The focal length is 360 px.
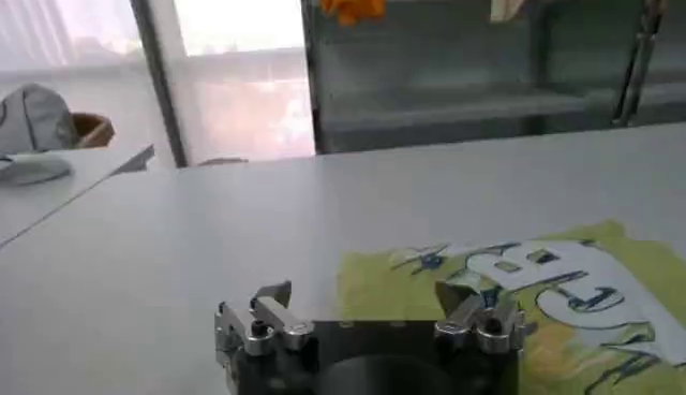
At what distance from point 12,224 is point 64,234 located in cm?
9.4

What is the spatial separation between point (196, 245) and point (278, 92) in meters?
1.364

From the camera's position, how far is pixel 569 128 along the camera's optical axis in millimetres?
1339

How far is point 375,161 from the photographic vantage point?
1.864 ft

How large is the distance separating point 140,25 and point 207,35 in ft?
0.890

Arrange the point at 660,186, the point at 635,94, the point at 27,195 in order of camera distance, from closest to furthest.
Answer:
the point at 660,186 → the point at 27,195 → the point at 635,94

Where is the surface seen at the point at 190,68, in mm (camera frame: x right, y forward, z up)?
(-689, 1576, 599)

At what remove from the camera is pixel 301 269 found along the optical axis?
321 mm

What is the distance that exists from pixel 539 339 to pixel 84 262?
0.413 metres

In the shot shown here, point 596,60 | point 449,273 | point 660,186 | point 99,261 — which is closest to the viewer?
point 449,273

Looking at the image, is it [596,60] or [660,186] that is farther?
[596,60]

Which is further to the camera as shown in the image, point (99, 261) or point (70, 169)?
point (70, 169)

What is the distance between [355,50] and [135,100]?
105.1 centimetres

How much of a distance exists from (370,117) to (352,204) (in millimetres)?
740

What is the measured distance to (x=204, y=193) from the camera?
49.4cm

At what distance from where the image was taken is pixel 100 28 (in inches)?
59.07

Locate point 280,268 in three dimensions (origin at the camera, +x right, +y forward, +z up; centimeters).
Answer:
(-5.8, 32.3, -6.1)

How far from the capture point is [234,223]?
16.13 inches

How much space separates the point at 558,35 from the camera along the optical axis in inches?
54.19

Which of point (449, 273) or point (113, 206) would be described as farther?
point (113, 206)

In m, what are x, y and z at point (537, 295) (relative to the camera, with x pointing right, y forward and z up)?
(0.147, 0.268, -0.071)

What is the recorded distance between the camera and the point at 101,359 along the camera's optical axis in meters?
0.243

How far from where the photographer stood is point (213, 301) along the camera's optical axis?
0.290m
